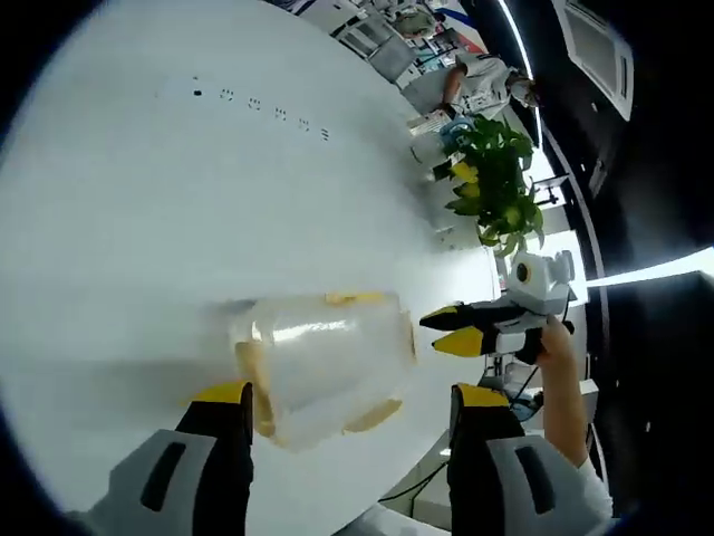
How far is point column 312, row 472 to the potted plant at column 491, row 184? (Unit: m) Just the number. 0.587
Is the potted plant at column 491, row 184 more than 0.99m from where the picture was taken? Answer yes or no. No
Is it the case that point column 312, row 472 lies farther from the camera than point column 445, row 131? Answer yes or no. No
What's the spatial distance between point column 531, row 131 and point column 468, row 187? (Unit: m) Just the number. 6.401
